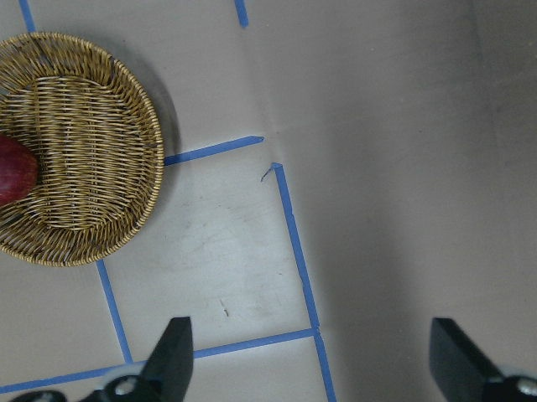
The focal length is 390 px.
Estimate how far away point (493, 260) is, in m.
0.436
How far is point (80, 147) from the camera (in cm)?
43.7
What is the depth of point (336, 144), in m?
0.428
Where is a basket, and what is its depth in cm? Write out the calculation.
Location: (73, 104)
Endpoints: (81, 39), (81, 264)
Apparent size = 264 − 39 = 225 px
Physical size ≈ 23.3 cm
Distance = focal length × physical size / apparent size = 390 × 23.3 / 225 = 40.4 cm
